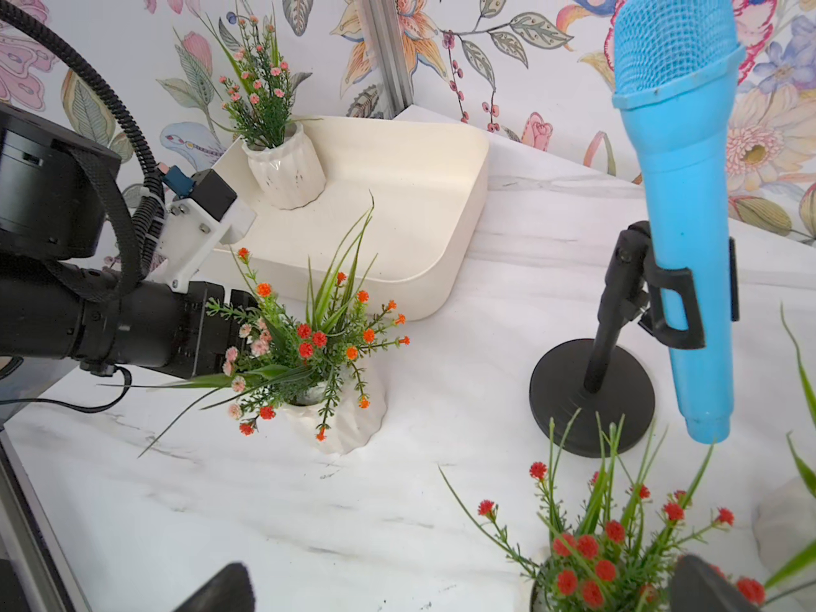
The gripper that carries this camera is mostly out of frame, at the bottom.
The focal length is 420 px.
The estimated depth of the red-flowered pot at (595, 581) from the camera is 7.2in.
The off-center distance of the red-flowered pot at (595, 581) from the gripper centerline is 2.4in to the right.
